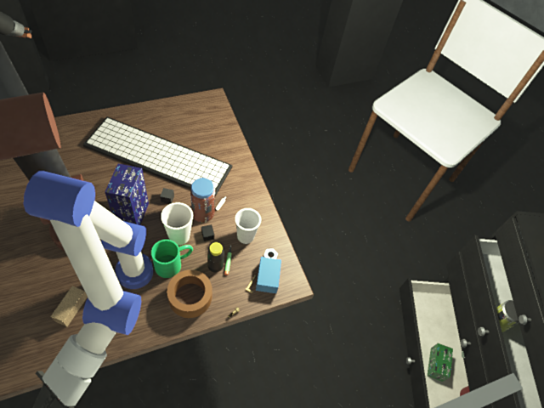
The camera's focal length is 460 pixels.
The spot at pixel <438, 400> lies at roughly 1.78 m from the camera.
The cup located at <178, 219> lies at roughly 1.25 m from the camera.
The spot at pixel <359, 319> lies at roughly 1.94 m from the camera.
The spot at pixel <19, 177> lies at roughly 1.31 m from the camera.
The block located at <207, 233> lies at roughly 1.25 m from the camera.
